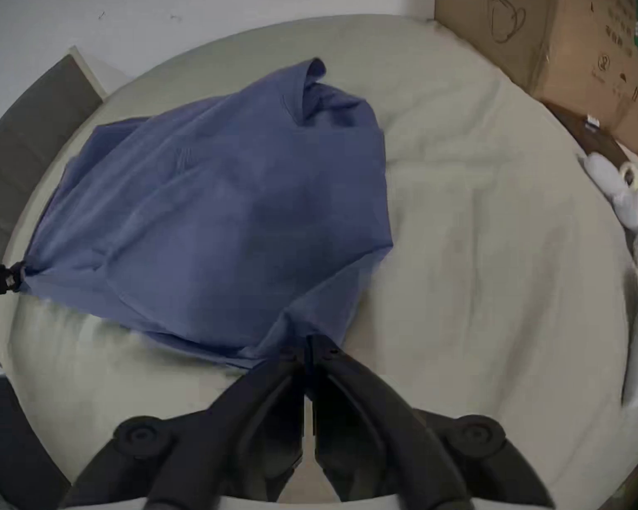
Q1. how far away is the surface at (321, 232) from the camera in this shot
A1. 15.2 cm

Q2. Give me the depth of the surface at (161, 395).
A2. 12.0 cm

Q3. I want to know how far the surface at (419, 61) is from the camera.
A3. 26.4 cm

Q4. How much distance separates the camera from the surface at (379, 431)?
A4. 5.1 cm

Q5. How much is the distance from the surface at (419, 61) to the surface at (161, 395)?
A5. 49.8 cm

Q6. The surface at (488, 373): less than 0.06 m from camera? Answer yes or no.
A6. No

